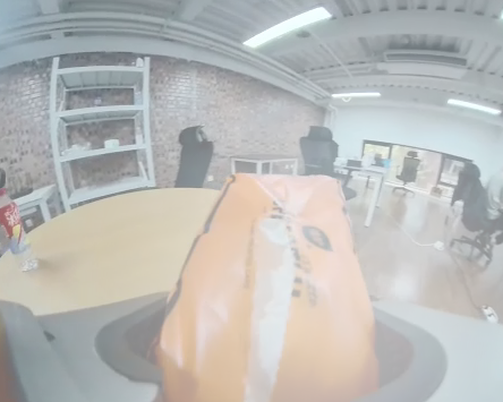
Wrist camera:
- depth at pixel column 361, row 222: 7.0ft
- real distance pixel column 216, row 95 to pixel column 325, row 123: 13.4ft
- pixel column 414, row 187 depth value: 12.9ft
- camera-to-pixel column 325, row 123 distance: 17.3ft
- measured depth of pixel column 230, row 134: 10.3ft
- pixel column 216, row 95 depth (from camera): 9.0ft
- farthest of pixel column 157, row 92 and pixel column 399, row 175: Pixel column 399, row 175
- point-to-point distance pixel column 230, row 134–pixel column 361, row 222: 8.8ft
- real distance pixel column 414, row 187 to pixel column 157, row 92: 21.5ft
